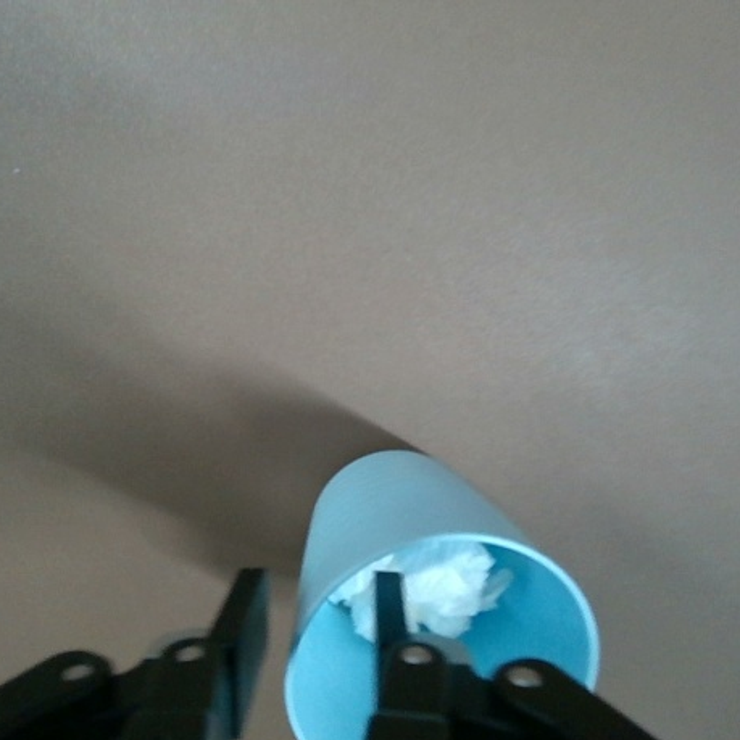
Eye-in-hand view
Q1. From the tips of the fingers, how far forward along the approach axis is the pale blue cup? A rough figure will do.
A1. 7 mm

Q2. left/right distance from the fingertips to the pale blue cup
A rough figure will do.
A2. 19 mm right

Q3. Looking through the gripper camera, what's the vertical distance between the gripper's aim line and the pale blue cup?
[A] 33 mm up
[B] 33 mm down
A3. A

